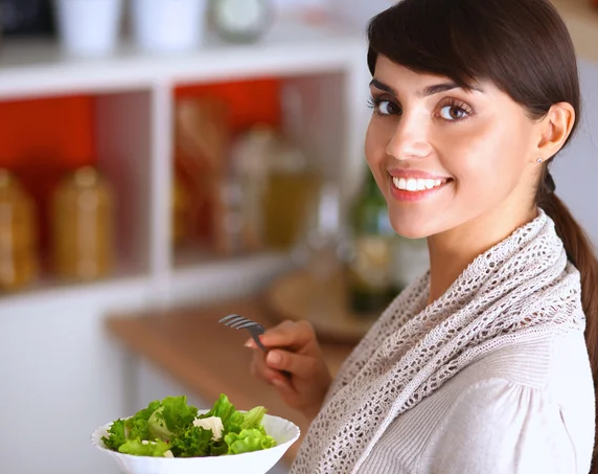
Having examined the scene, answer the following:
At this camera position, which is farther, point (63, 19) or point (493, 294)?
point (63, 19)

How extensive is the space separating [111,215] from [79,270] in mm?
135

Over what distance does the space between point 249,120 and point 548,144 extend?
1.61 metres

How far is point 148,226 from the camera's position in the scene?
2.34 metres

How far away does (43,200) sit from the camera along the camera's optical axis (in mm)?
2486

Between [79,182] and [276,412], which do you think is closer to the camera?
[276,412]

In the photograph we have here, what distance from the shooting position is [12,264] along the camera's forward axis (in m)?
2.25

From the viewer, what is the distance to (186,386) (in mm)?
2101

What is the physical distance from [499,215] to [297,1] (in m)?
1.65

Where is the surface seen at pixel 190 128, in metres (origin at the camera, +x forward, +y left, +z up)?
(2.46, 0.24, 0.25)

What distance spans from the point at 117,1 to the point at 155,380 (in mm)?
812

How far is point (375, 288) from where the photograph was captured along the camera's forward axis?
87.7 inches

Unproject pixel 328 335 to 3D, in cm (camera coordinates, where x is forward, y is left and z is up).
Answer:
(213, -6, -19)

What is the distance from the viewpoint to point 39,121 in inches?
96.3

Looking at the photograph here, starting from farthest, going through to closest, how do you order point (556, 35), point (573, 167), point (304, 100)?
point (304, 100), point (573, 167), point (556, 35)

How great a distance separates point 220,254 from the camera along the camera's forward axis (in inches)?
98.6

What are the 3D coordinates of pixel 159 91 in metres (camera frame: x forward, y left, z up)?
(2.24, 0.29, 0.30)

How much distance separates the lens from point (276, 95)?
2673 mm

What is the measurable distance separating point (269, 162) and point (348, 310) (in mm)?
433

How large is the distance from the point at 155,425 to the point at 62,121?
1.50 m

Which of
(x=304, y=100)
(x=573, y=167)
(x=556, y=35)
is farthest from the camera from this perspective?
(x=304, y=100)

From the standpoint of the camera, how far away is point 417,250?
2.22 meters

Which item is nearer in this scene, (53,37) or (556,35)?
(556,35)
